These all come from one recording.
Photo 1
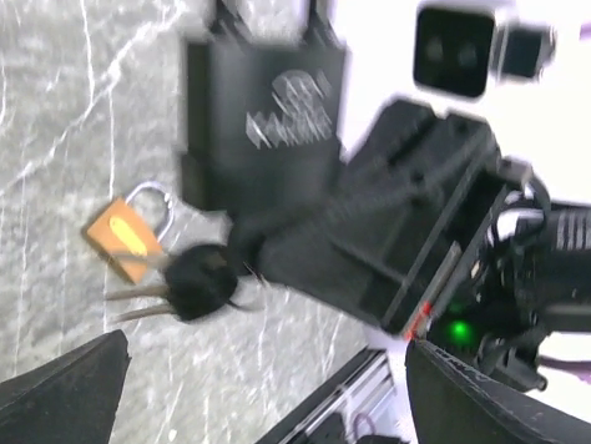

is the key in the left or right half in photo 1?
left

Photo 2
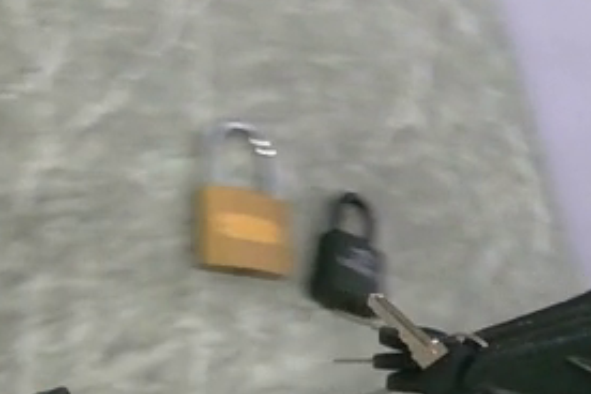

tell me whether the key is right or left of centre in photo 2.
right

